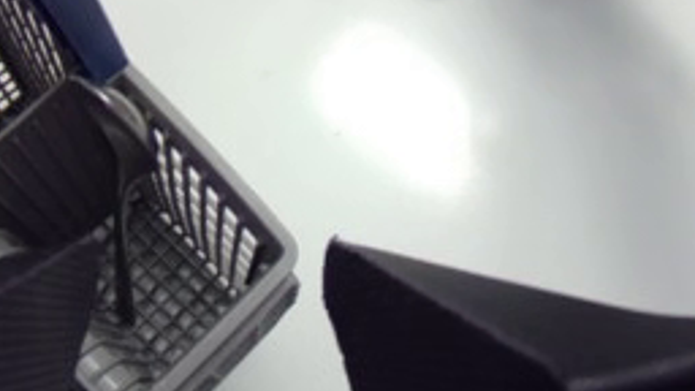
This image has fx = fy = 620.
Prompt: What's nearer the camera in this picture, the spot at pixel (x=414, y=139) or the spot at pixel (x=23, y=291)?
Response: the spot at pixel (x=23, y=291)

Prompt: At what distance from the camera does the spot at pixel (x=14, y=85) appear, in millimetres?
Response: 213 millimeters

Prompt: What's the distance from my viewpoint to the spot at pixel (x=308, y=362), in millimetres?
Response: 249 millimeters

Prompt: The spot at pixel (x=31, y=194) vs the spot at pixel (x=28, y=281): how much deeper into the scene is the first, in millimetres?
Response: 82 millimeters

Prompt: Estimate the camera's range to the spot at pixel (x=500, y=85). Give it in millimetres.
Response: 305 millimeters

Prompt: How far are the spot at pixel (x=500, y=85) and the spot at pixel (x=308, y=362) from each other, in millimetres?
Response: 164 millimeters

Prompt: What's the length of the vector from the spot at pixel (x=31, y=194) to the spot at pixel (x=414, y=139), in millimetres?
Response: 179 millimeters

